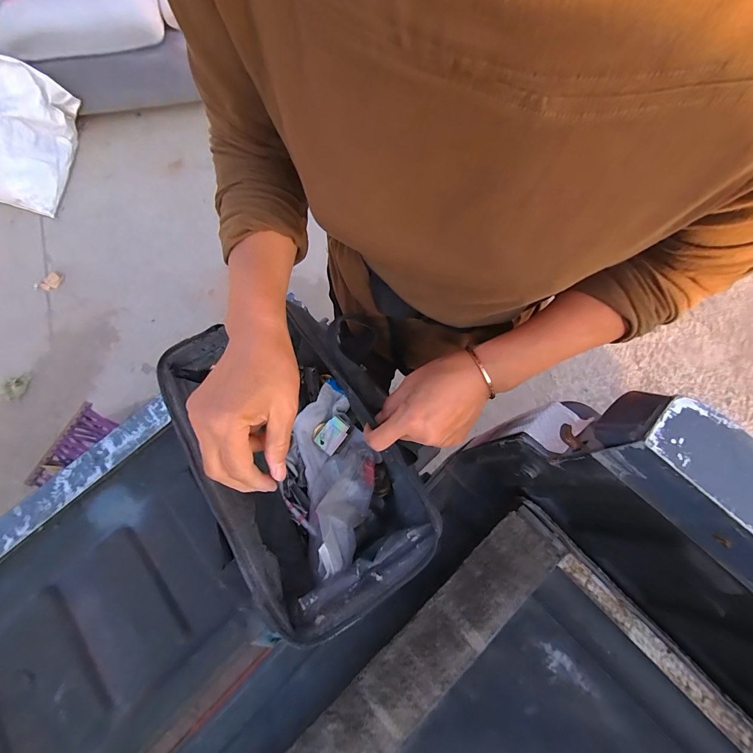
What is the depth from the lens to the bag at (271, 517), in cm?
42.0
